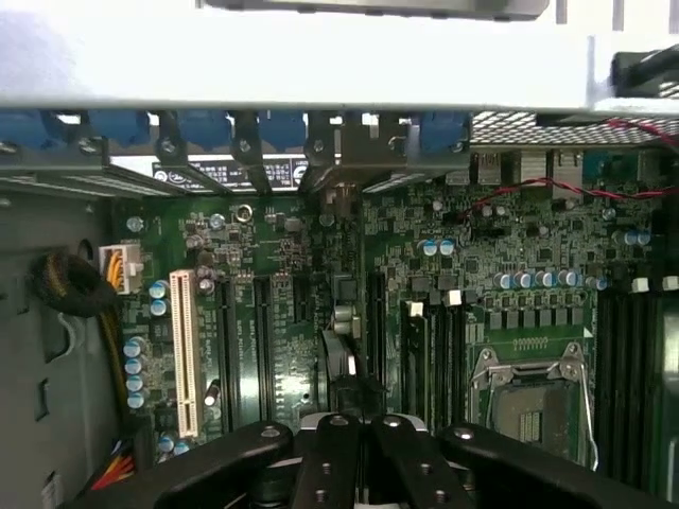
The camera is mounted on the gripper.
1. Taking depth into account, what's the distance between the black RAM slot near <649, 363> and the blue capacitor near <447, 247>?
16 centimetres
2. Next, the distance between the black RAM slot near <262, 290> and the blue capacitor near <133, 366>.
8 centimetres
